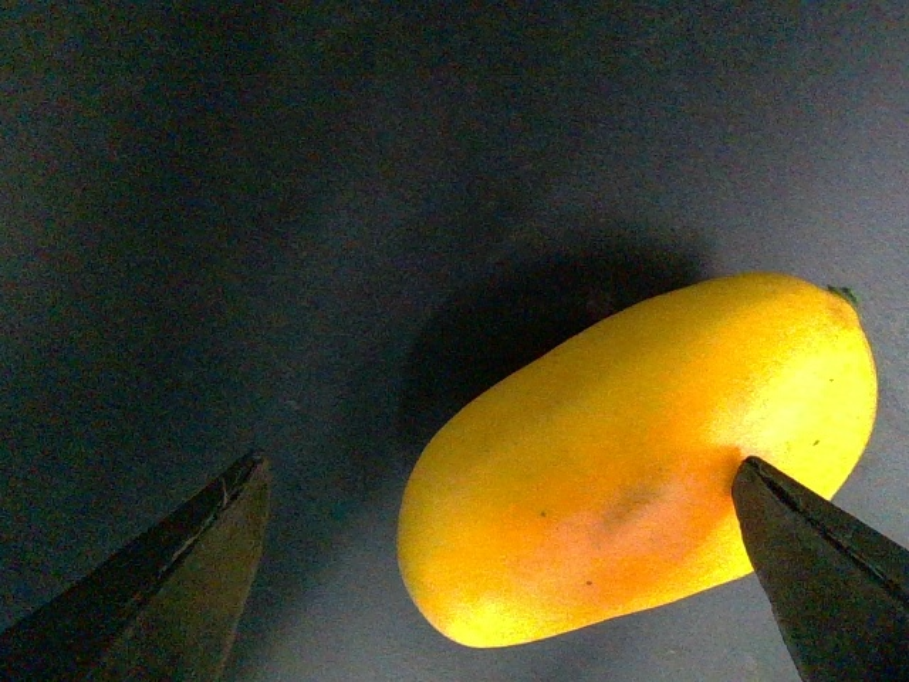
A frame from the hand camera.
the plain yellow-orange mango depth value = 10.0 cm
max dimension of the plain yellow-orange mango = 9.7 cm
the plain yellow-orange mango width = 5.4 cm
